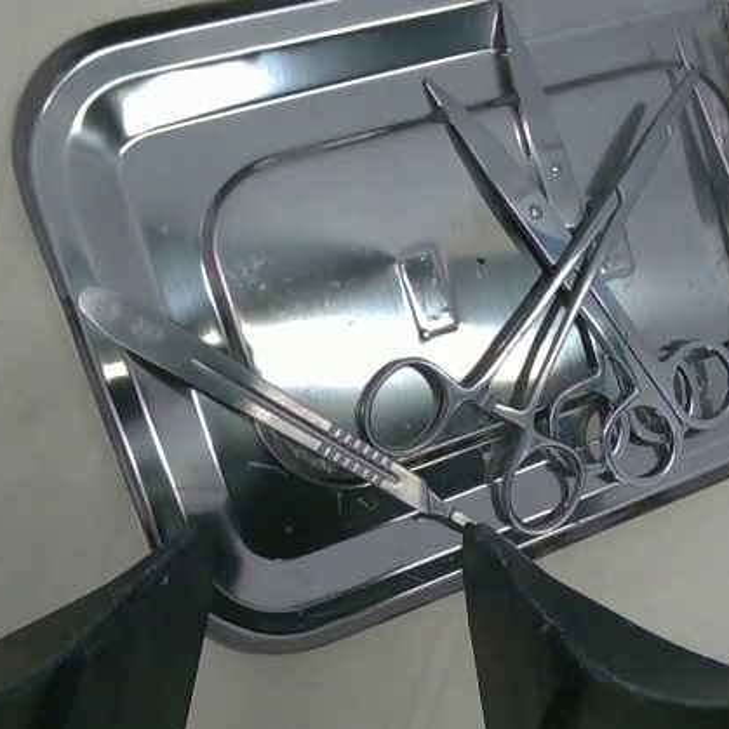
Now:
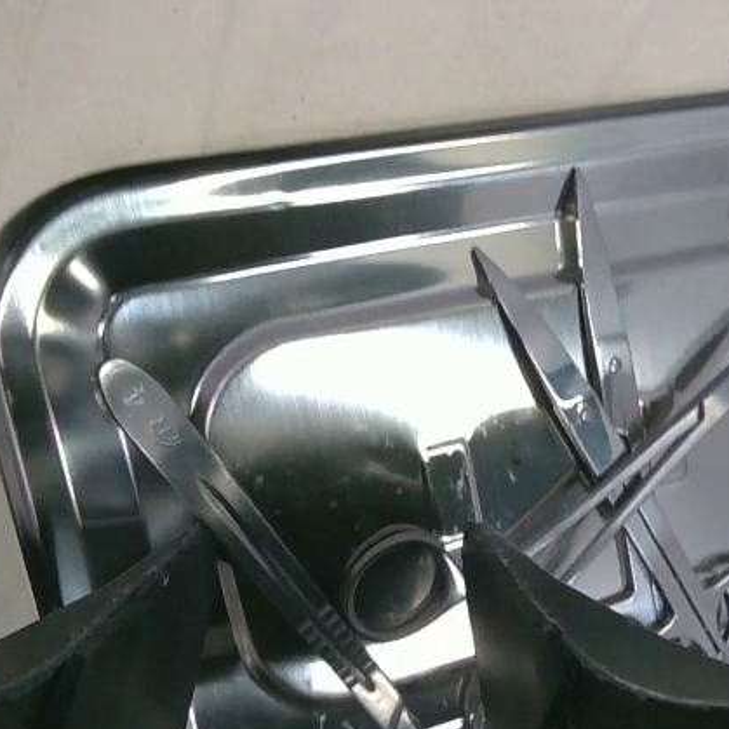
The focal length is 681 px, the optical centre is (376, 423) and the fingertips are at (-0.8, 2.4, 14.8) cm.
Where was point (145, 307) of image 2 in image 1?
[151, 150]
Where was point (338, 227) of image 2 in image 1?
[306, 67]
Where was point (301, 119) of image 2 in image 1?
out of view
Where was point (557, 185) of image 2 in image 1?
[490, 23]
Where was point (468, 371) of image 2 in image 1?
[430, 184]
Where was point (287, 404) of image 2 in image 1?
[278, 224]
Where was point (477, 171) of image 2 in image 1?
[421, 13]
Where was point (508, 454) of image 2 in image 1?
[473, 255]
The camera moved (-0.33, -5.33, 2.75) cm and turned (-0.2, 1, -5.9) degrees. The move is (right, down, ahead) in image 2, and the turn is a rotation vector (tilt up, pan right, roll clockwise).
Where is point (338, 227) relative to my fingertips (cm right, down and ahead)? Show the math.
In image 1: (306, 67)
Lens distortion: small
With the camera's turn undone = (306, 67) rotated by (0.2, -1, 5.9) degrees = (331, 57)
Disparity in y = 57 - 227 = -170 px
Pixels from centre = 57 - 423 = -366 px
Depth = (focal length × move down - pixels from centre × move ahead) / disparity = (681 × (-5.33) - (-366) × 2.75) / (-170) = (-3629.73 - (-1006.5)) / (-170) = -2623.23 / (-170) = 15.4 cm
Right of the camera = (x - centre x) × depth / focal length = (338 - 376) × 15.4 / 681 = -0.9 cm
Down from the camera = (y - centre y) × depth / focal length = (227 - 423) × 15.4 / 681 = -4.4 cm
Offset = (right, down, depth) - fingertips = (-0.9, -4.4, 15.4) - (-0.8, 2.4, 14.8) = (-0.1, -6.8, 0.6) cm
Between the fingers? no
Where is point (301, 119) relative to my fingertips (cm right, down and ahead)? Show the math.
In image 1: out of view, so can't triangulate
Estimated depth ≈ 14.9 cm
Right of the camera = (x - centre x) × depth / focal length = (301 - 376) × 14.9 / 681 = -1.6 cm
Down from the camera = (y - centre y) × depth / focal length = (119 - 423) × 14.9 / 681 = -6.7 cm
Offset = (right, down, depth) - fingertips = (-1.6, -6.7, 14.9) - (-0.8, 2.4, 14.8) = (-0.8, -9.1, 0.1) cm
Between the fingers? no
